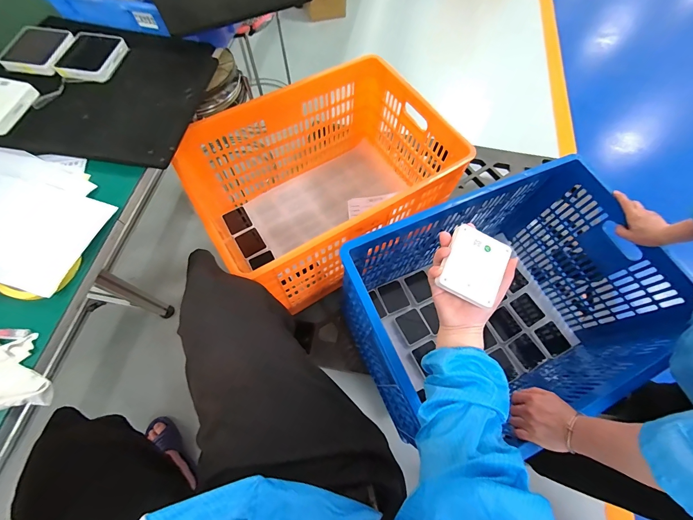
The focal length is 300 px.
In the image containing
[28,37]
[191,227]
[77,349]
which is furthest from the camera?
[191,227]

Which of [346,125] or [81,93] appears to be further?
[346,125]

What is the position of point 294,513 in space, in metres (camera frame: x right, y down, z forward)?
(-0.055, 0.269, 0.323)

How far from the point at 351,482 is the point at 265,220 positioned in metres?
0.858

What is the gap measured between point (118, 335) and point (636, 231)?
1.569m

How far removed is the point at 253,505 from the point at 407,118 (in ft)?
3.151

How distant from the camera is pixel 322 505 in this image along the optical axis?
0.340 meters

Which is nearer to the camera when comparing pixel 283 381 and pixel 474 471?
pixel 474 471

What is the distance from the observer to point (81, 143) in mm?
479

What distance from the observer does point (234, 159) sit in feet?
3.050

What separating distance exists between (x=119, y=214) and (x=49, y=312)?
15.1cm

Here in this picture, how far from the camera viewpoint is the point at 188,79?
0.521 meters

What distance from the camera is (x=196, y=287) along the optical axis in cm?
51.6

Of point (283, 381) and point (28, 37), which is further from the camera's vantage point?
point (28, 37)

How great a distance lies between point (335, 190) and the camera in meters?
1.131

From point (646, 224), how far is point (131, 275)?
5.130 feet

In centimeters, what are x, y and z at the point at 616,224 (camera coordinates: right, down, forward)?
(66.0, -8.8, 74.4)

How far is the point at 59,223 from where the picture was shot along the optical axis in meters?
0.466

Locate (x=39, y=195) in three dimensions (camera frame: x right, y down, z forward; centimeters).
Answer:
(-46.5, -9.8, 46.1)

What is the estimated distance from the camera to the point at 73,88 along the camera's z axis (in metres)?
0.516

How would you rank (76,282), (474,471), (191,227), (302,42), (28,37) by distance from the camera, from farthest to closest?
(302,42) > (191,227) > (28,37) > (76,282) > (474,471)

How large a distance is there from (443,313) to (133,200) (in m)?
0.494

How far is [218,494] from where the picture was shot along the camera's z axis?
0.348m
